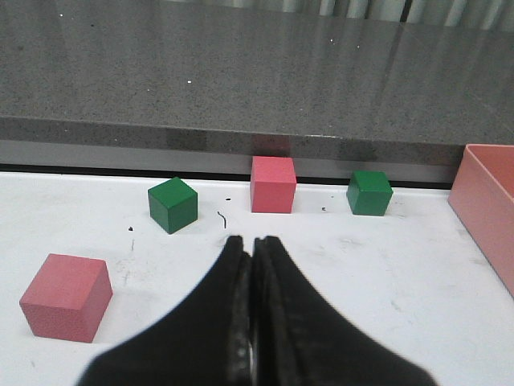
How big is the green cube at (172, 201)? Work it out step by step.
Physical span ≈ 6.4 cm
Endpoints: (163, 183), (184, 226)
Apparent span = √((184 − 163)² + (226 − 183)²) = 48 px
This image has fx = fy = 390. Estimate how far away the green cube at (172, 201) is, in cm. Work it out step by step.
Distance from the camera = focal length × physical span ÷ apparent span = 390 × 6.4 ÷ 48 = 52.0 cm
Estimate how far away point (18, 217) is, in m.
0.53
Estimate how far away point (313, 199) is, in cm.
61.1
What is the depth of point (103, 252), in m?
0.49
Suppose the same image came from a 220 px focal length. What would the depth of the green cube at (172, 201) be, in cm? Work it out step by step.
Distance from the camera = focal length × physical span ÷ apparent span = 220 × 6.4 ÷ 48 = 29.3 cm
